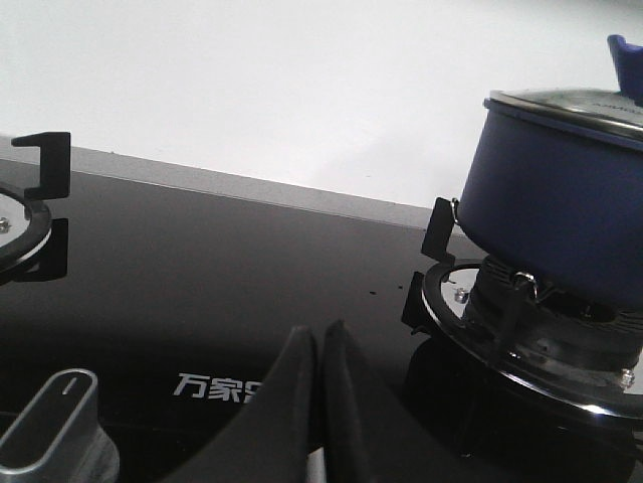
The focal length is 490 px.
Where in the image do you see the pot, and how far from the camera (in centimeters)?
(559,197), 26.8 centimeters

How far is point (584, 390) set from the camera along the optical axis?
27.4cm

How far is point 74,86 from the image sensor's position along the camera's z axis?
0.53m

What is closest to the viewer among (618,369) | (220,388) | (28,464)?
(28,464)

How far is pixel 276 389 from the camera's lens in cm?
8.4

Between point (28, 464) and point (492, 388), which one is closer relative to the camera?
point (28, 464)

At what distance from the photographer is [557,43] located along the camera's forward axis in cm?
54.3

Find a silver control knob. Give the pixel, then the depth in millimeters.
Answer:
(56, 428), 157 millimeters

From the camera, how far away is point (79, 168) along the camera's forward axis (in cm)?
48.5

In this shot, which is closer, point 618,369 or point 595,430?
point 595,430

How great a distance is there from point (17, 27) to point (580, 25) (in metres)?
0.59

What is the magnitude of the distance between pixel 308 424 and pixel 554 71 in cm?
57.1

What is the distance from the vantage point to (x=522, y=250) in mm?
286

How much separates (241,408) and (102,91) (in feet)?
1.38

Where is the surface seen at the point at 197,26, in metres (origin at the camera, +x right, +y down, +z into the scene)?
(-0.128, -0.199, 0.511)

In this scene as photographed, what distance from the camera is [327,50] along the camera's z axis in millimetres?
528

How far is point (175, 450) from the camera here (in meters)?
0.20

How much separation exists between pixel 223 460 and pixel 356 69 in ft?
1.68

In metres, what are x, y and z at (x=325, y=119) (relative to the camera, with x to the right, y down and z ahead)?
(0.003, -0.114, 0.554)
